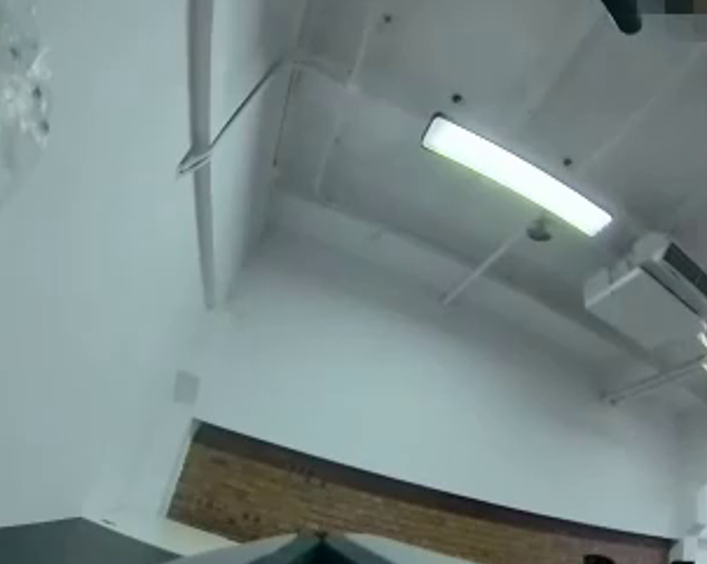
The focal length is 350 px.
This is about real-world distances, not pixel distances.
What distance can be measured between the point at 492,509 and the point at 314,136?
287.9 centimetres

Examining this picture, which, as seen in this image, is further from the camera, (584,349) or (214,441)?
(584,349)

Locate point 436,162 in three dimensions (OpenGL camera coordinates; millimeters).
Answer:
(523, 762, -2265)

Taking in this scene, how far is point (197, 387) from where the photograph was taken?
5.926ft

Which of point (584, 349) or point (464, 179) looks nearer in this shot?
point (464, 179)

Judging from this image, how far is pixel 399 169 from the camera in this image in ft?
7.736

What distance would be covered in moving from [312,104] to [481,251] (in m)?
1.574

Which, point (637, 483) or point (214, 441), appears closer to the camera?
point (214, 441)

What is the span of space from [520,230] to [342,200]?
1222 millimetres

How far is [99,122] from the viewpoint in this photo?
0.650m

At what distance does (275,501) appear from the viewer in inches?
72.02

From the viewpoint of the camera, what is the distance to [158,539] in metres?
0.988

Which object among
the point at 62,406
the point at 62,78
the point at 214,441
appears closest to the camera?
the point at 62,78

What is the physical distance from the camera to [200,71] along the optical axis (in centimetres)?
97.3

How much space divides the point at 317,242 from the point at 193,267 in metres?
1.314

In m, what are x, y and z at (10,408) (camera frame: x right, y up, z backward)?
(-0.744, -0.233, -0.529)

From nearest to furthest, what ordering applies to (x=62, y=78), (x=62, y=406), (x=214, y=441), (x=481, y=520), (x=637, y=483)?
1. (x=62, y=78)
2. (x=62, y=406)
3. (x=214, y=441)
4. (x=481, y=520)
5. (x=637, y=483)

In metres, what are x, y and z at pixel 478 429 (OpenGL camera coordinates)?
(0.947, -1.046, -2.395)

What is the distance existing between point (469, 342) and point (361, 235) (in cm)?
119.8

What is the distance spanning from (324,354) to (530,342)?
193.0 cm

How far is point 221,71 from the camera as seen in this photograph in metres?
1.058

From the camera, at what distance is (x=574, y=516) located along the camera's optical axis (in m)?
2.282

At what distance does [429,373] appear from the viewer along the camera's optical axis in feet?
8.219
